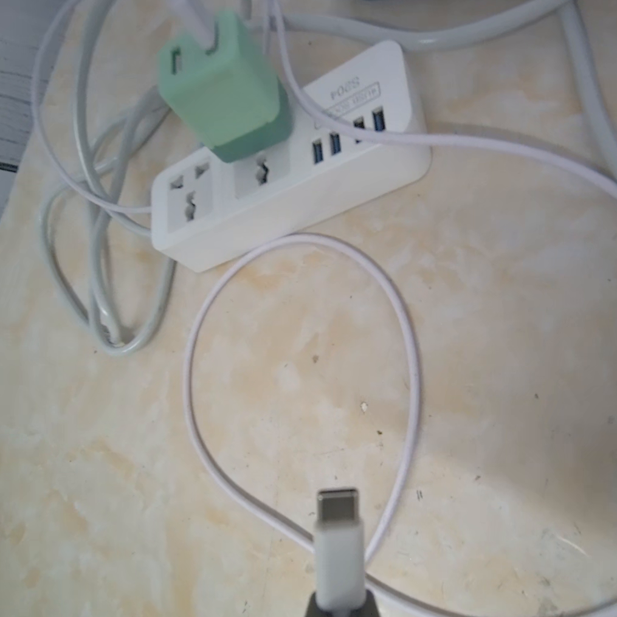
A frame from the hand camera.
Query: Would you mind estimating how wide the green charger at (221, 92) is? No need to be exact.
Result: ~44 mm
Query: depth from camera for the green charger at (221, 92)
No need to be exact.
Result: ~169 mm
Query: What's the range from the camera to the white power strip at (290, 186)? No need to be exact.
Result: ~193 mm
